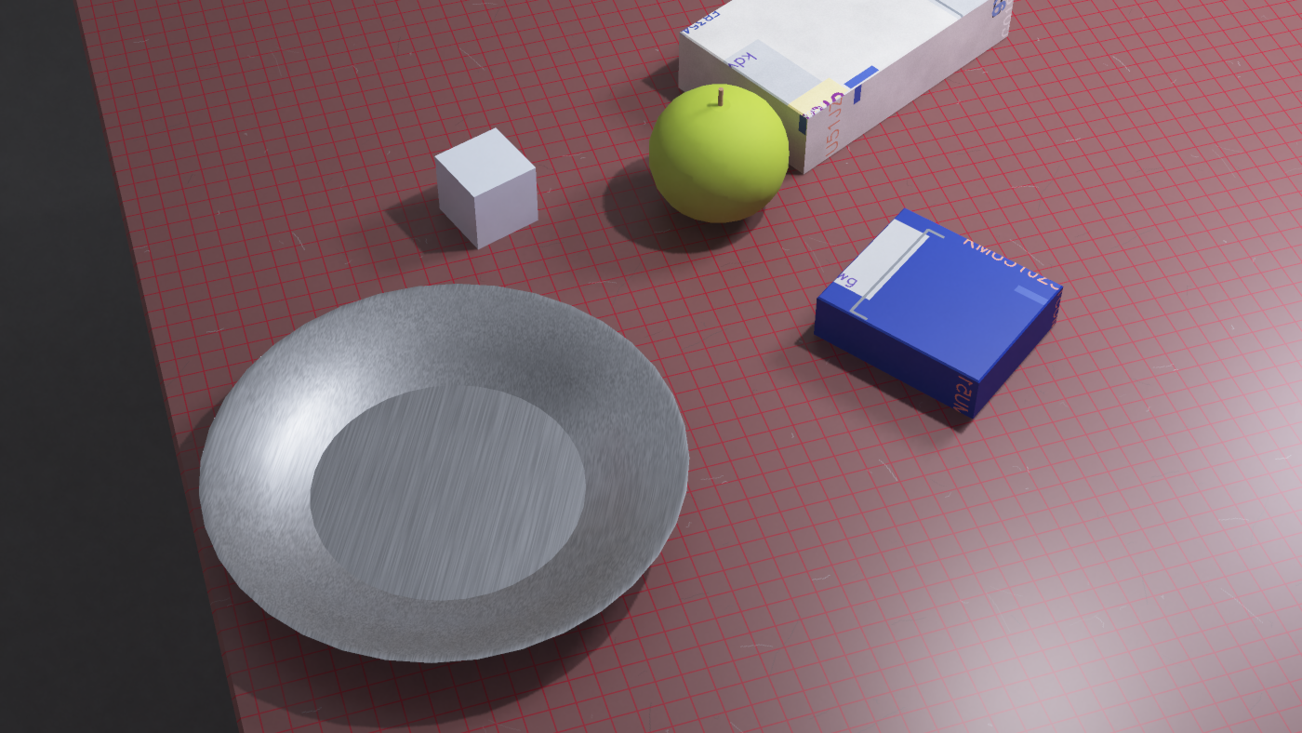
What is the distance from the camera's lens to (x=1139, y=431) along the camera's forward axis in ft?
3.390

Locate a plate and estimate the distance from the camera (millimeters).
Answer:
(444, 473), 1010 millimeters

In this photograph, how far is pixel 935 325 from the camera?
40.99 inches

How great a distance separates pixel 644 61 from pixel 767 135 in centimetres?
14.6

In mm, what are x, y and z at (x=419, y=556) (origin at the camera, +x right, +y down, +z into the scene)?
(-102, 84, 978)

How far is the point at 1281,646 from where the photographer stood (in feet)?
3.124

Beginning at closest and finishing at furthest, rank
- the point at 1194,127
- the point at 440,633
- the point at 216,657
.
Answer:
the point at 440,633 < the point at 1194,127 < the point at 216,657

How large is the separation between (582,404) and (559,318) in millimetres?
46

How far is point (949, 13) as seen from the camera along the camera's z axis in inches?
46.28

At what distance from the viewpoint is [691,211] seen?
1.099 meters

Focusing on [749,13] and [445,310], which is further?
[749,13]

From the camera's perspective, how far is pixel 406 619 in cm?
94.8

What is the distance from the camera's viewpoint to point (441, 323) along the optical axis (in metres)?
1.055

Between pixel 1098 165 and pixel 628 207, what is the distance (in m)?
0.248

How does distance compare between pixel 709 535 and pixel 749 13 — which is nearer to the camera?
pixel 709 535

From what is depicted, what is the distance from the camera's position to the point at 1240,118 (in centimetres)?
118.0

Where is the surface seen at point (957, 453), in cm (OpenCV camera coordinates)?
(14.2, 4.0, 102.4)

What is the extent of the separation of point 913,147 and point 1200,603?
31.1 centimetres
